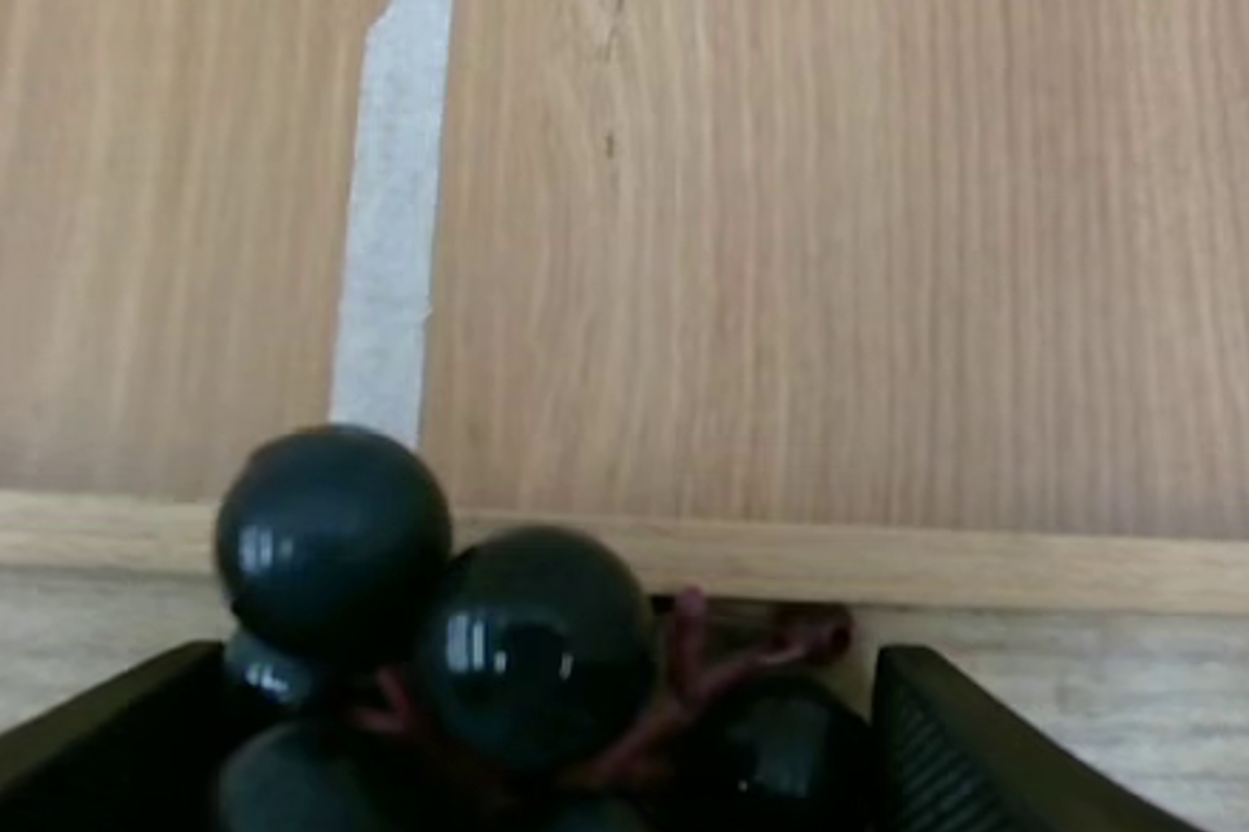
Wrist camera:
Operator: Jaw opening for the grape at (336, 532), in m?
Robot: 0.018 m
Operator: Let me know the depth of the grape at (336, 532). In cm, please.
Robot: 8.8 cm
